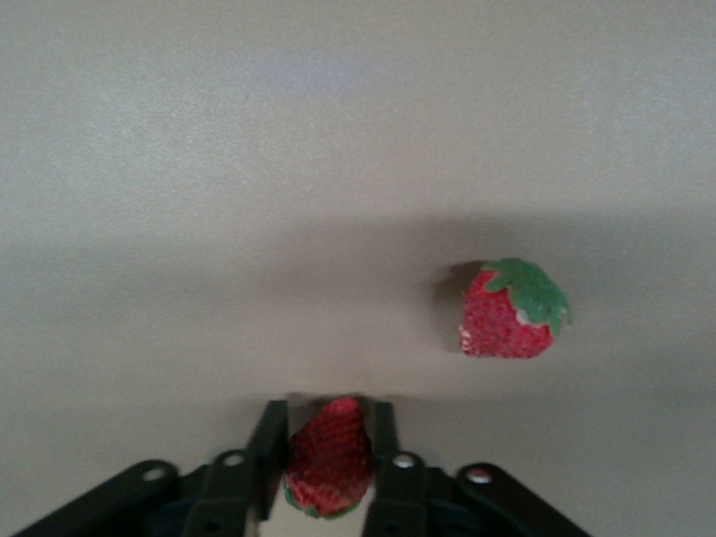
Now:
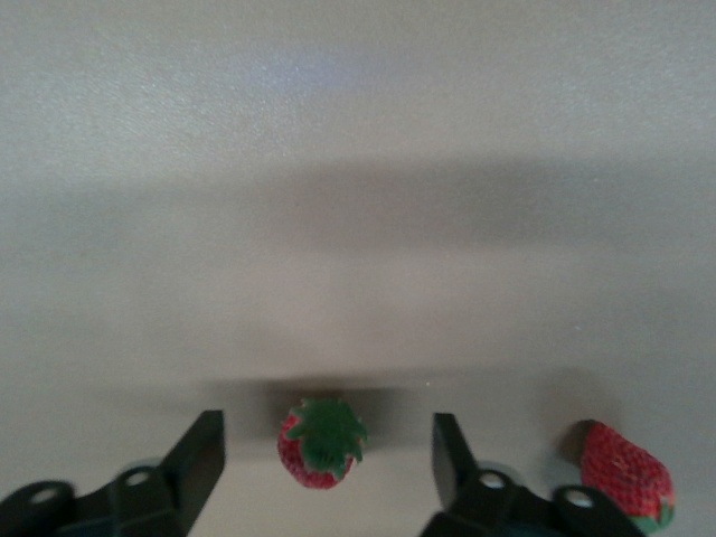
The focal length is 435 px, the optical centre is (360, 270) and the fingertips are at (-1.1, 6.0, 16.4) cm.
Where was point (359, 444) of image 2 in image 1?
[567, 303]
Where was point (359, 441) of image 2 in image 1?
[566, 300]
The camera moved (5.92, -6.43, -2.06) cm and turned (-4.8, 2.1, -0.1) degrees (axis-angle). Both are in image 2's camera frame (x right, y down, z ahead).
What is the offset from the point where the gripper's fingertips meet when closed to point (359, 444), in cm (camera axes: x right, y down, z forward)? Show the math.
In image 1: (567, 303)
Lens distortion: small
Corrected for the turn = (567, 303) rotated by (4.8, -2.1, 0.1) degrees = (547, 267)
Disparity in x = 547 - 359 = 188 px
Pixels from centre = 547 - 360 = 187 px
Depth = (focal length · move right - pixels from centre · move ahead) / disparity = (435 · 5.92 - 187 · (-2.06)) / 188 = (2575.2 - (-385.22)) / 188 = 2960.42 / 188 = 15.7 cm
Right of the camera = (x - centre x) · depth / focal length = (359 - 360) · 15.7 / 435 = 0.0 cm
Down from the camera = (y - centre y) · depth / focal length = (444 - 270) · 15.7 / 435 = 6.3 cm
From the fingertips = (right, down, depth) - fingertips = (0.0, 6.3, 15.7) - (-1.1, 6.0, 16.4) = (1.1, 0.3, -0.7) cm
Is that point where the fingertips would close? yes
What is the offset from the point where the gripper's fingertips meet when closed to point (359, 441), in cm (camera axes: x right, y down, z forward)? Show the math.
In image 1: (566, 300)
Lens distortion: small
Corrected for the turn = (566, 300) rotated by (4.8, -2.1, 0.1) degrees = (546, 264)
Disparity in x = 546 - 359 = 187 px
Pixels from centre = 546 - 360 = 186 px
Depth = (focal length · move right - pixels from centre · move ahead) / disparity = (435 · 5.92 - 186 · (-2.06)) / 187 = (2575.2 - (-383.16)) / 187 = 2958.36 / 187 = 15.8 cm
Right of the camera = (x - centre x) · depth / focal length = (359 - 360) · 15.8 / 435 = 0.0 cm
Down from the camera = (y - centre y) · depth / focal length = (441 - 270) · 15.8 / 435 = 6.2 cm
From the fingertips = (right, down, depth) - fingertips = (0.0, 6.2, 15.8) - (-1.1, 6.0, 16.4) = (1.1, 0.2, -0.6) cm
Is that point where the fingertips would close? yes
